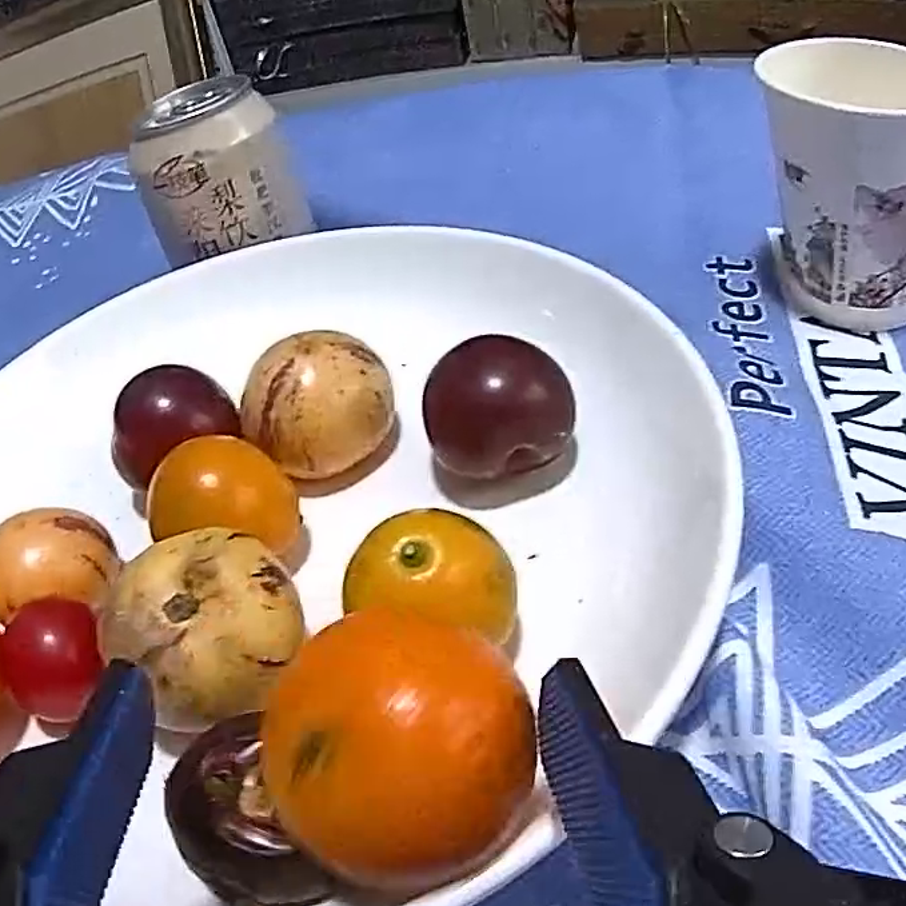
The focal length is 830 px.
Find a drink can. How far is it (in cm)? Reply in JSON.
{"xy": [216, 171], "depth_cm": 29.6}
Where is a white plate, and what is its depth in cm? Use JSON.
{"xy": [622, 411], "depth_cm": 21.2}
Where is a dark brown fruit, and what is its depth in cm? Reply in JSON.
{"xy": [230, 822], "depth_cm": 14.3}
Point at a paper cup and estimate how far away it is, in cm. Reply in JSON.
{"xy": [861, 171], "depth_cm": 19.4}
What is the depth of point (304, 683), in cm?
13.1
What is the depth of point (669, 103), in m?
0.377
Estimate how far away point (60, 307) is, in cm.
39.6
